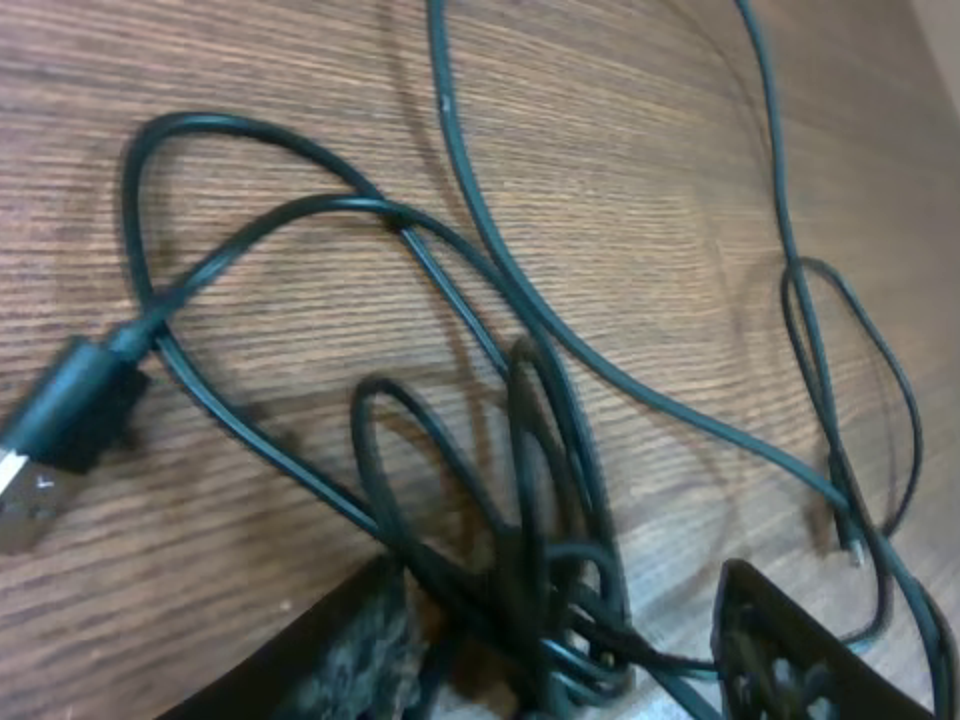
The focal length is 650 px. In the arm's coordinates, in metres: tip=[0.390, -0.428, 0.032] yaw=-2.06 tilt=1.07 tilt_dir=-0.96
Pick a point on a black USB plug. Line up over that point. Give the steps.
Black USB plug: pixel (63, 427)
Where the gripper would land: (439, 605)
Offset right in the image ≈ -0.064 m
Offset up in the image ≈ 0.019 m
Image right, in the arm's axes = (cos(yaw), sin(yaw)) = (cos(-2.06), sin(-2.06)) = (-0.470, -0.883)
Image up, in the arm's axes = (-sin(yaw), cos(yaw)) = (0.883, -0.470)
Move = offset right * image right + offset up * image up = -0.064 * (-0.470, -0.883) + 0.019 * (0.883, -0.470) = (0.047, 0.048) m
Goal = tip + move = (0.390, -0.428) + (0.047, 0.048) = (0.437, -0.380) m
Distance to move = sqrt(0.047^2 + 0.048^2) = 0.067 m
Lined up already (within 0.02 m)? 0.067 >= 0.02, so no
